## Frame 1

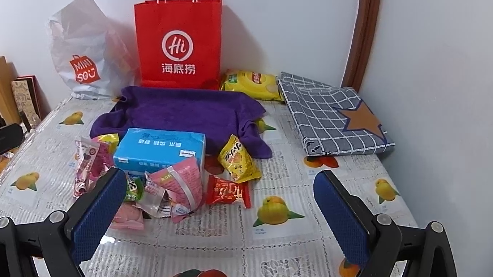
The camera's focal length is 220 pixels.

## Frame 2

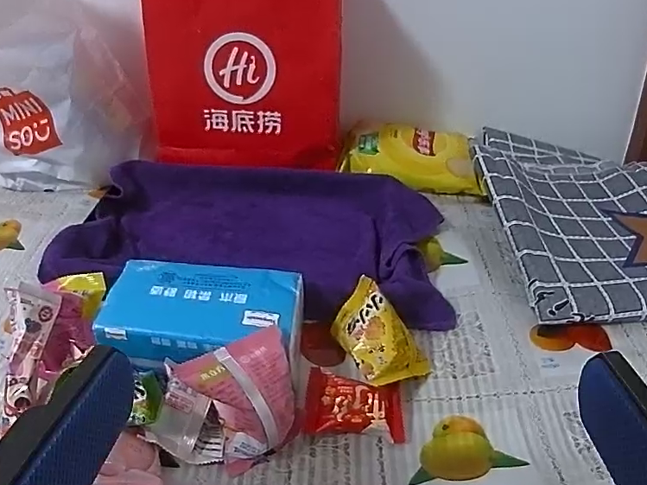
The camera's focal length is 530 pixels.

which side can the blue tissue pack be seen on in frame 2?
left
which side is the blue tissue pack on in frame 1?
left
